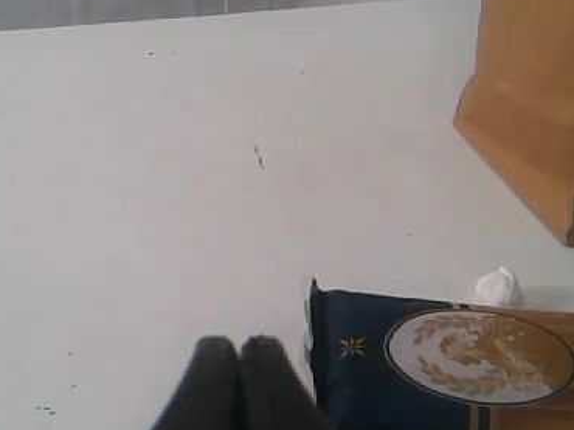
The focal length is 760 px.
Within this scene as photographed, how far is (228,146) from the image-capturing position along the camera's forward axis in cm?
51.4

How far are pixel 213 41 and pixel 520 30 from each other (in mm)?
316

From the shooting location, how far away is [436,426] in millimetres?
292

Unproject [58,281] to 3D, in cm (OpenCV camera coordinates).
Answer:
(-12.0, 3.5, 39.5)

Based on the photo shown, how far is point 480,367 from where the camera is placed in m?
0.312

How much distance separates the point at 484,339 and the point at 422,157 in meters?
0.201

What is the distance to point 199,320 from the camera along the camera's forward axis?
0.374m

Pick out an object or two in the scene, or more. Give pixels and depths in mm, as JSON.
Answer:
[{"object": "spaghetti packet", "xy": [509, 395], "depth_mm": 301}]

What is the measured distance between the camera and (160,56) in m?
0.640

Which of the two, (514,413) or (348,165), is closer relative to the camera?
(514,413)

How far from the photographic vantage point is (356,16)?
2.359 ft

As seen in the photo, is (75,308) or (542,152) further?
(542,152)

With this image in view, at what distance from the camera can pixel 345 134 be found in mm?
530

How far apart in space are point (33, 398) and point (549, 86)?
11.72 inches

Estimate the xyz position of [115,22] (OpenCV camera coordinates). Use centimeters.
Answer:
(-17.5, -19.7, 76.5)

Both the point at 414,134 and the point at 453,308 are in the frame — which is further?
the point at 414,134

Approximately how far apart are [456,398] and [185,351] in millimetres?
125

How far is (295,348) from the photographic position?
0.360 metres
